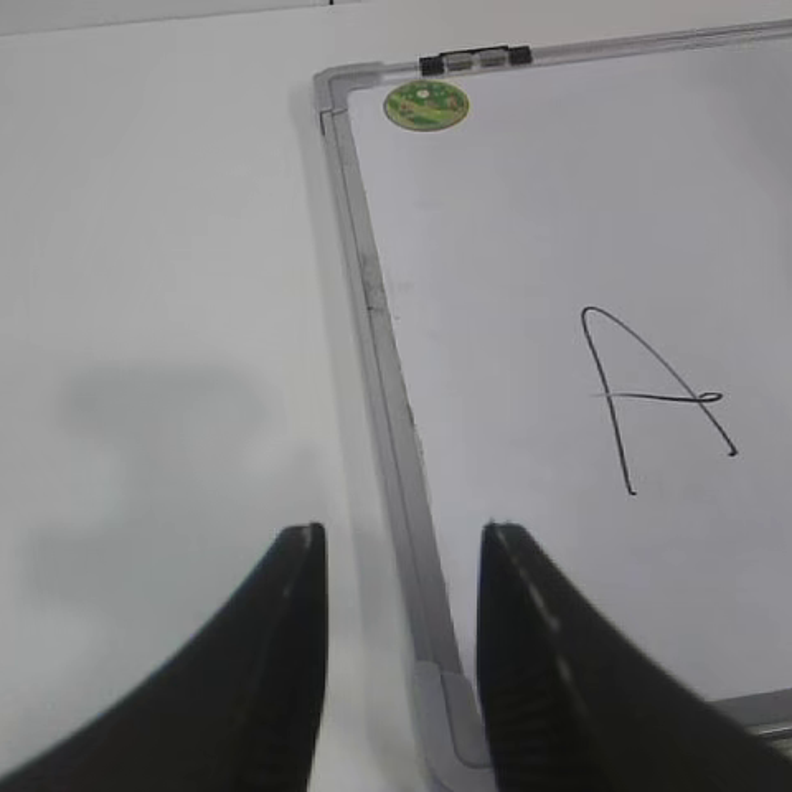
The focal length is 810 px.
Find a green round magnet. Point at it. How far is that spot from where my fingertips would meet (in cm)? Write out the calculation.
Where the fingertips would meet: pixel (406, 608), depth ≈ 12.0 cm
Green round magnet: pixel (423, 106), depth ≈ 54.3 cm
Forward = object depth - fingertip depth = 54.3 - 12.0 = 42.3 cm
Right of the fingertips ≈ 2.1 cm
Down from the fingertips ≈ -21.1 cm
Straight-line distance = √(forward² + right² + down²) = √(42.3² + 2.1² + (-21.1)²) = 47.3 cm
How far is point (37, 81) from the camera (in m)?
0.572
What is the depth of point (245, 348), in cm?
41.5
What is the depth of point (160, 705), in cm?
7.3
